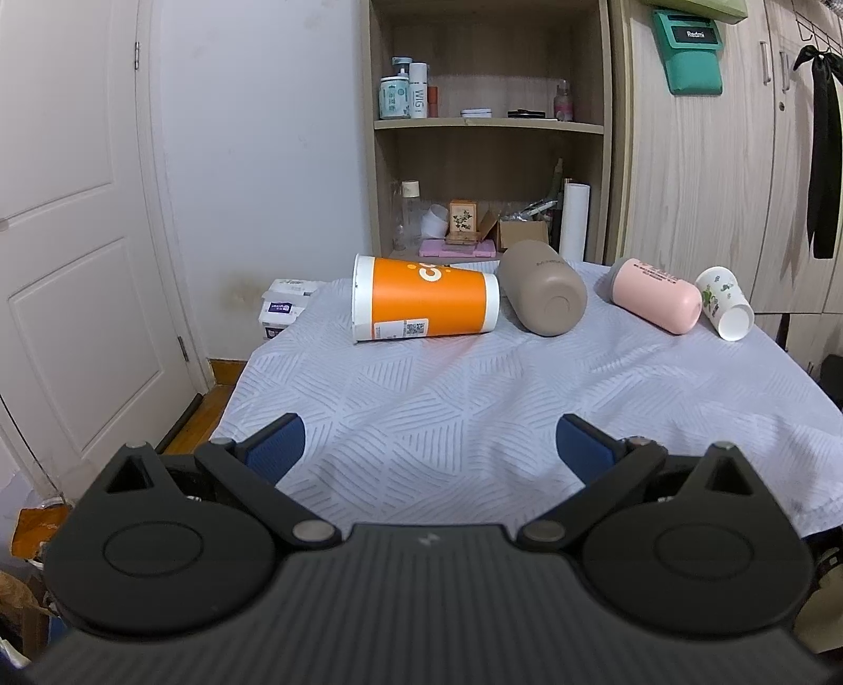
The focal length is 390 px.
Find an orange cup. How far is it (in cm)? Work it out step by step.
Position in the image: (423, 298)
Edge pixels: (351, 299), (499, 302)
Size in pixels = √((499 − 351)² + (302 − 299)²) = 148 px
Real size ≈ 13.6 cm
Distance from the camera = focal length × real size ÷ size in pixels = 390 × 13.6 ÷ 148 = 35.8 cm
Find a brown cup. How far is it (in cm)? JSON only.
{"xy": [542, 293], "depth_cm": 35.5}
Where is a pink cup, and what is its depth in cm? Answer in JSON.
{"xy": [656, 302], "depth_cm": 38.0}
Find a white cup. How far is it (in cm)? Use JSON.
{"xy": [725, 309], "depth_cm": 35.0}
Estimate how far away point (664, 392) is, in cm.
28.3
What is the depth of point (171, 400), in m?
1.23
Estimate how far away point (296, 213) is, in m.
1.16
